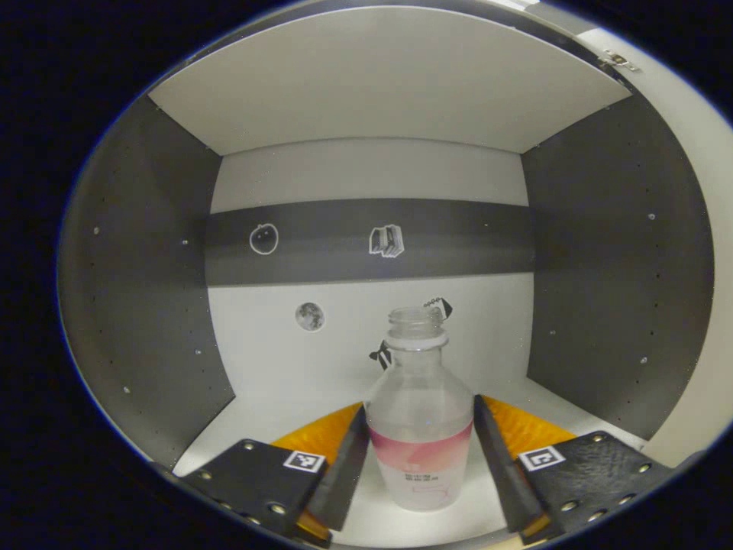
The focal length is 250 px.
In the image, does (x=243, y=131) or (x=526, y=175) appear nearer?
(x=243, y=131)

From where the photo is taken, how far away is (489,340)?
32.3 centimetres

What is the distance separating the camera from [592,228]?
0.194 m

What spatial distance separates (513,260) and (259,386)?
18.07 inches

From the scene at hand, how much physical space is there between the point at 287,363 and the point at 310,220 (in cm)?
23.2

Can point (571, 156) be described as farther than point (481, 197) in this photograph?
No

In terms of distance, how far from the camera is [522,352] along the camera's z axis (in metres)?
0.326

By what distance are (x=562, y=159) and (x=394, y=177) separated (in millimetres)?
250

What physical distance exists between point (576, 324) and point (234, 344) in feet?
1.613

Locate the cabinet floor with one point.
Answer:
(292, 428)

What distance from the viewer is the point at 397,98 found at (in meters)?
0.219

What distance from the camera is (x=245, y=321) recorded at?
0.323m

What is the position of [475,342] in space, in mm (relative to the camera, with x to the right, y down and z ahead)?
(158, 115, 323)

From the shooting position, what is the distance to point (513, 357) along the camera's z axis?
0.326m

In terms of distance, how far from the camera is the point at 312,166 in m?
0.316

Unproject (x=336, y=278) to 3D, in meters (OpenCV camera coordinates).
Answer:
(-0.040, 0.005, 0.320)

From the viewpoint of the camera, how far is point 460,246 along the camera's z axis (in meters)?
0.319

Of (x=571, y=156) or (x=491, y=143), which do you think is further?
(x=491, y=143)
